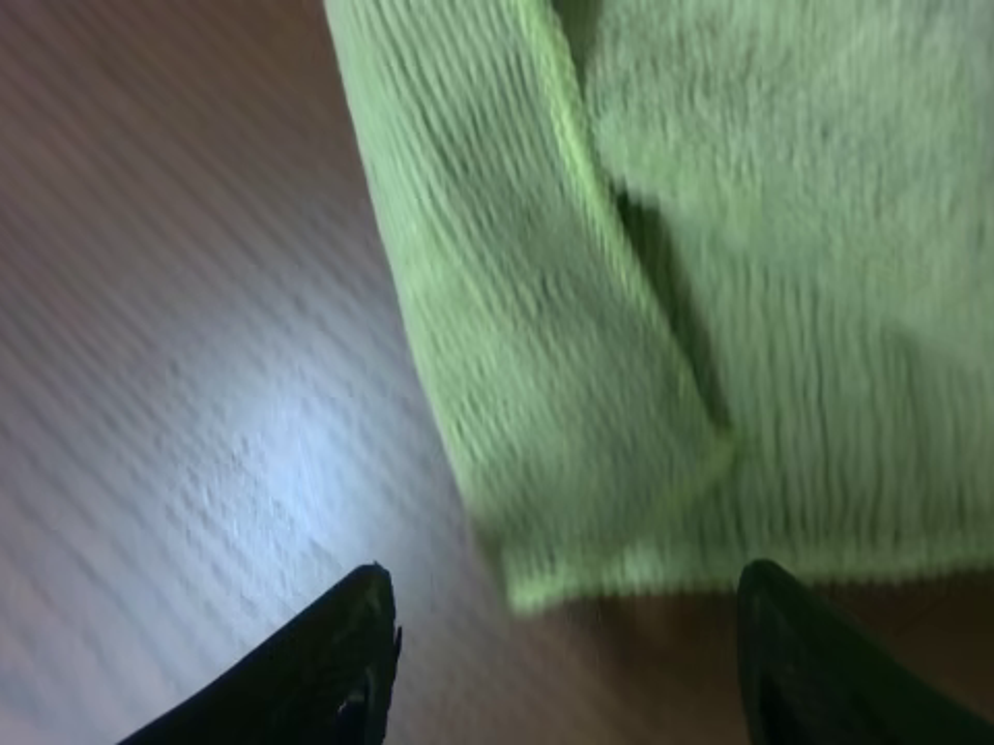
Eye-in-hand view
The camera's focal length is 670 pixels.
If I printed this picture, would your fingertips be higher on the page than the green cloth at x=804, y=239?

no

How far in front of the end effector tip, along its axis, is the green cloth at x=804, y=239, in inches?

1.4 inches

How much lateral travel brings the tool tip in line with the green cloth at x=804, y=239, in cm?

4.0 centimeters right

